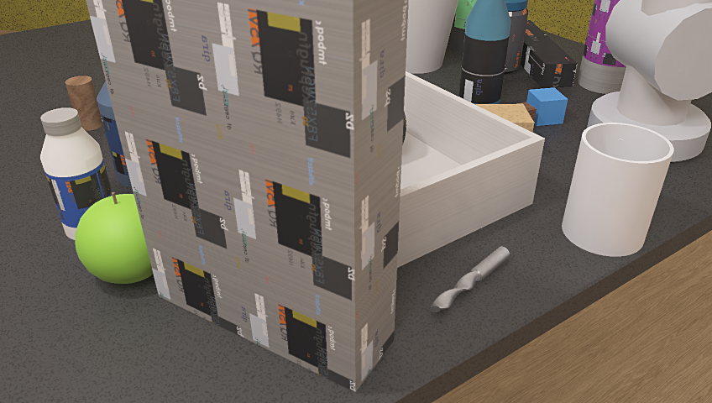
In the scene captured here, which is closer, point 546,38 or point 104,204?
point 104,204

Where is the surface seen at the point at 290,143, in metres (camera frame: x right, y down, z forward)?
(-0.036, -0.033, 0.338)

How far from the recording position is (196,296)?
0.473m

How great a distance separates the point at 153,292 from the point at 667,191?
0.522 m

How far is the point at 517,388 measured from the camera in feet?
4.668

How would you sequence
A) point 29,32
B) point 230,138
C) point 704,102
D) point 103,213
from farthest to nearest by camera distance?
point 29,32, point 704,102, point 103,213, point 230,138

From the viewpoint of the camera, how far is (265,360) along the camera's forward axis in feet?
1.471

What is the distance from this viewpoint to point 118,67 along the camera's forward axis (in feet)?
1.266

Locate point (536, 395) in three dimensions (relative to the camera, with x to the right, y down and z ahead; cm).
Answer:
(41.7, 45.0, 140.5)

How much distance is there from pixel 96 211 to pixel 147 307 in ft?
0.287

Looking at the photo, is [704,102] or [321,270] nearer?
[321,270]

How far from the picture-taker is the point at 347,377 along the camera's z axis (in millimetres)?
419

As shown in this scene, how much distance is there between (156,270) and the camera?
0.486 meters

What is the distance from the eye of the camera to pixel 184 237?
0.441m

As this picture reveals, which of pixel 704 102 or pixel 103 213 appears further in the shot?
pixel 704 102

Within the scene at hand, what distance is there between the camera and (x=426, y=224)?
0.532 m

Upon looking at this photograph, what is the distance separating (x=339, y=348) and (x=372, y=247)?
8.0 centimetres

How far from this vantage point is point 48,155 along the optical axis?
0.527 meters

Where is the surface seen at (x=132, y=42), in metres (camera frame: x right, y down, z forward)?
(-0.136, -0.096, 0.367)

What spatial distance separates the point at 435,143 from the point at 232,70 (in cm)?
40.5

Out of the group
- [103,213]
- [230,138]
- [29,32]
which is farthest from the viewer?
[29,32]

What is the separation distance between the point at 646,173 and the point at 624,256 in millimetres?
88

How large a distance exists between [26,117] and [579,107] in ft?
2.401
